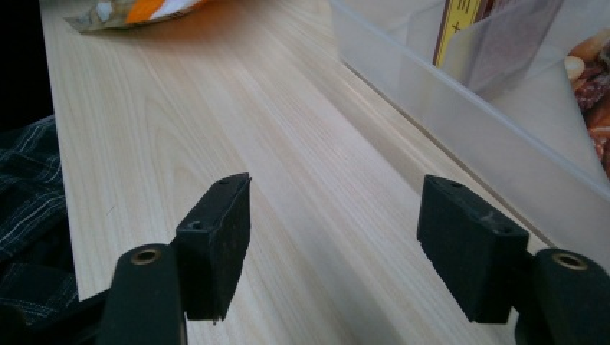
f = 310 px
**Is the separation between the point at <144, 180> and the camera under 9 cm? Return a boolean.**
false

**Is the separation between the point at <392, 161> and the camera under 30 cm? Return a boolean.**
true

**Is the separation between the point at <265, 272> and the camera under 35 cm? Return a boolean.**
true

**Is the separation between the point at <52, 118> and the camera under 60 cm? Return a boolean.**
true

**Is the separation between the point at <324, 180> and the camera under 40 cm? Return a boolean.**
true

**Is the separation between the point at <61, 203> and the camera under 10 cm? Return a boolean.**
false

